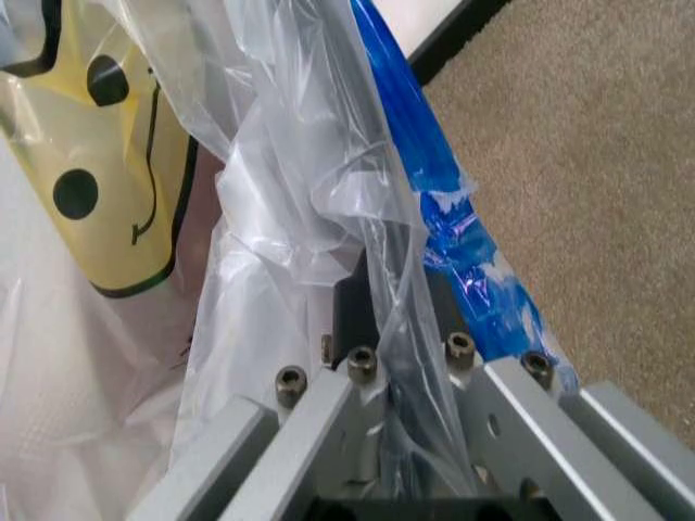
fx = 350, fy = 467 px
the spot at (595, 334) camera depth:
13.4 inches
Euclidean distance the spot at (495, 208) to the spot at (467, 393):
15.1 inches
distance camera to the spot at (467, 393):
3.4 inches
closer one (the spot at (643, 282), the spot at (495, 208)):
the spot at (643, 282)
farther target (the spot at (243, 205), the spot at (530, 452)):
the spot at (243, 205)
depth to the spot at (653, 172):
13.8 inches
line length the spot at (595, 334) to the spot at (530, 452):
13.6 inches
